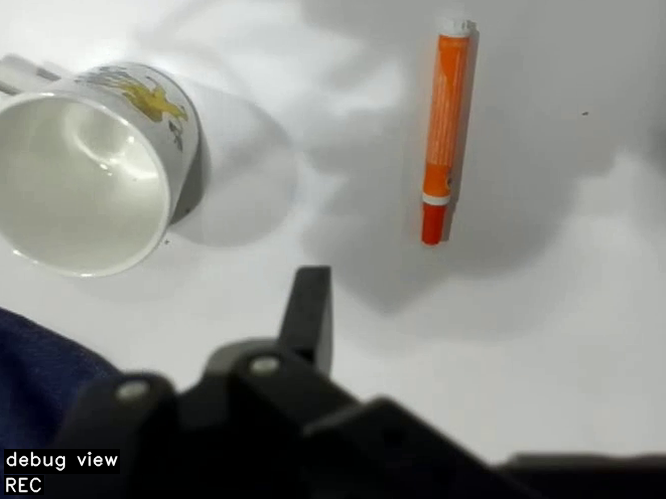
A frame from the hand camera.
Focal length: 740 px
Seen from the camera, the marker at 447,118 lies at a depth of 39.2 centimeters.
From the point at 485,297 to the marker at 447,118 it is 12.8 centimeters.
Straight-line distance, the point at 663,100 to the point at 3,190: 34.4 centimeters.
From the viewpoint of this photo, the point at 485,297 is 46.3 centimeters away.
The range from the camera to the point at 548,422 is 50.7 centimeters.
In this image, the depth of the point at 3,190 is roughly 36.4 centimeters.
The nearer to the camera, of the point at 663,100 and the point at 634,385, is the point at 663,100.
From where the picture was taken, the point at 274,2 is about 38.4 centimeters away.
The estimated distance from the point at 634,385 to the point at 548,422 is 6.3 centimeters.
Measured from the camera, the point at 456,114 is 39.4 centimeters away.
